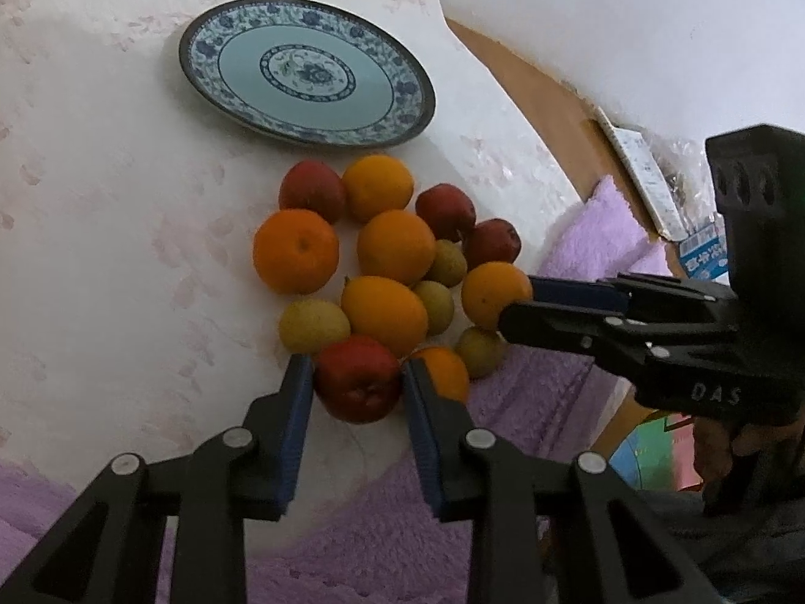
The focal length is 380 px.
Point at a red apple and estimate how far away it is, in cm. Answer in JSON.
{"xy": [357, 376], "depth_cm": 11.5}
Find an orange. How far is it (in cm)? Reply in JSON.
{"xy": [296, 248], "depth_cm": 14.5}
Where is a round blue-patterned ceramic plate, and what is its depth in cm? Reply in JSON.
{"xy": [296, 69], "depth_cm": 23.1}
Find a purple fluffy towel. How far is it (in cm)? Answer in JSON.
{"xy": [381, 574], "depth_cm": 10.9}
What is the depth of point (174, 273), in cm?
15.0
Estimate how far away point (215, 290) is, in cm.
15.4
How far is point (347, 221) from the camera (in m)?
0.193
